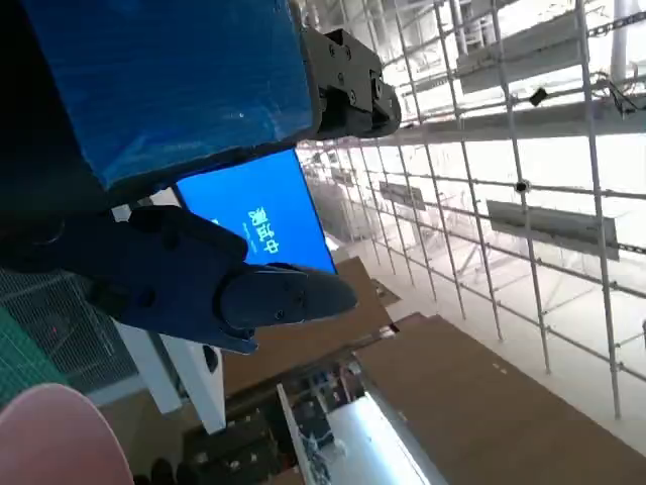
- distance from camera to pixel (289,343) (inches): 112.8
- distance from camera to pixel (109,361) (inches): 46.0
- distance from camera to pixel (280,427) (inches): 101.3
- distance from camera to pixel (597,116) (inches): 86.6
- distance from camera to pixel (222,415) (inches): 41.1
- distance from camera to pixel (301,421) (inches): 105.1
